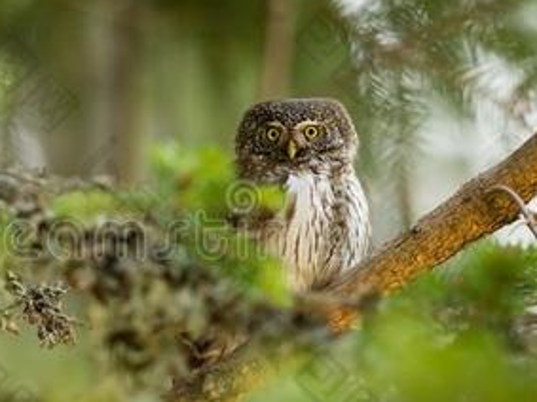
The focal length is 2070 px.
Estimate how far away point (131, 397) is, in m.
0.748
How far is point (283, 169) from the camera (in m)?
1.185
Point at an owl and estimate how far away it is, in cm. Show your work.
Location: (308, 186)
Endpoints: (285, 99), (331, 279)
Size in pixels = √((331 - 285)² + (279 - 99)²) = 186 px
Actual size ≈ 10.5 cm
Distance = focal length × actual size / size in pixels = 2070 × 10.5 / 186 = 116.9 cm
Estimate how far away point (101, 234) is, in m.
0.747
